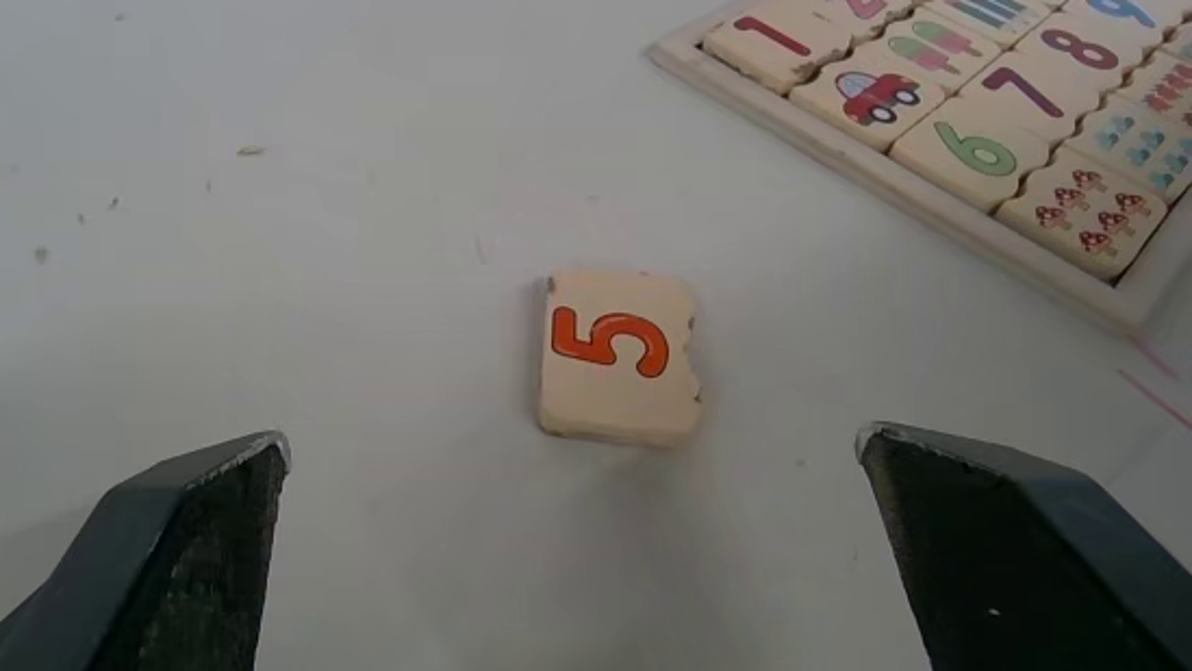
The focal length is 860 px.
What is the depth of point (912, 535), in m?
0.091
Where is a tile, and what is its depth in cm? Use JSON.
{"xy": [619, 381], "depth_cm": 14.4}
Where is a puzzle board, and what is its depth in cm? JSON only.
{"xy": [982, 59], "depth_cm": 22.5}
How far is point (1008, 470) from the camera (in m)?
0.076
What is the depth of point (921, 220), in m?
0.188
